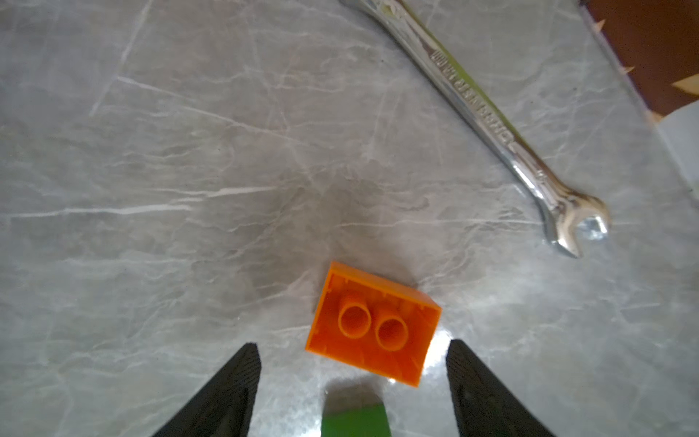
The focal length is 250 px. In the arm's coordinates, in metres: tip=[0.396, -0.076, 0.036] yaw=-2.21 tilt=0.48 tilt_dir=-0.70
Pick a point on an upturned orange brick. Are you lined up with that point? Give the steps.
Upturned orange brick: pixel (372, 325)
Where the gripper would land: (349, 351)
Offset right in the picture ≈ 0.010 m
Offset up in the picture ≈ 0.007 m
Picture right, in the arm's axes = (cos(yaw), sin(yaw)) = (cos(-2.21), sin(-2.21)) = (-0.597, -0.803)
Picture up, in the arm's axes = (-sin(yaw), cos(yaw)) = (0.803, -0.597)
Move = offset right × picture right + offset up × picture up = 0.010 × (-0.597, -0.803) + 0.007 × (0.803, -0.597) = (0.000, -0.012) m
Goal = tip + move = (0.396, -0.076) + (0.000, -0.012) = (0.396, -0.088) m
Length of the move = √(0.000² + (-0.012)²) = 0.012 m
Lined up (within 0.02 m)? 0.012 < 0.02, so yes
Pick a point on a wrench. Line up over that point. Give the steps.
Wrench: pixel (487, 125)
Where the gripper would land: (349, 351)
Offset right in the picture ≈ 0.066 m
Offset up in the picture ≈ 0.094 m
Picture right, in the arm's axes = (cos(yaw), sin(yaw)) = (cos(-2.21), sin(-2.21)) = (-0.597, -0.803)
Picture up, in the arm's axes = (-sin(yaw), cos(yaw)) = (0.803, -0.597)
Move = offset right × picture right + offset up × picture up = 0.066 × (-0.597, -0.803) + 0.094 × (0.803, -0.597) = (0.036, -0.109) m
Goal = tip + move = (0.396, -0.076) + (0.036, -0.109) = (0.432, -0.185) m
Length of the move = √(0.036² + (-0.109)²) = 0.115 m
Lined up before the move (within 0.02 m)? 0.115 ≥ 0.02, so no
